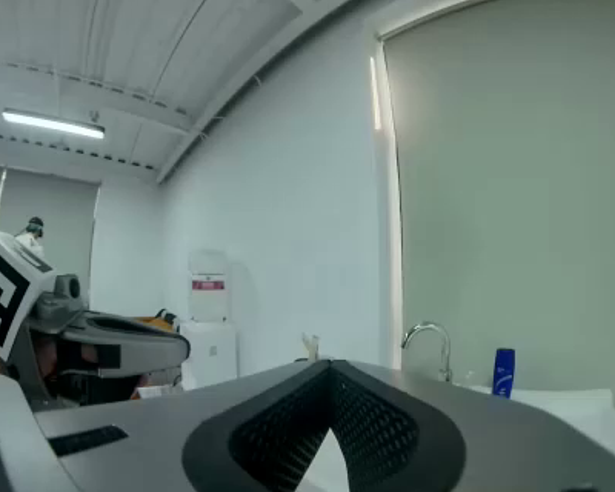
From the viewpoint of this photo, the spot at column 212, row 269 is 140.3 cm away.
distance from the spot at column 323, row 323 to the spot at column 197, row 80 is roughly 232.7 cm
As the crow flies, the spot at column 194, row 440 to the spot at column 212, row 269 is 146.8 cm.
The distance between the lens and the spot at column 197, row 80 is 182.1 cm.
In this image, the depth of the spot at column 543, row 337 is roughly 48.4 cm.
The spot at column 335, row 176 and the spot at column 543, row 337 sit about 100.4 cm from each other.
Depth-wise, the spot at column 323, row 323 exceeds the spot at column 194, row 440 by 91.7 cm.
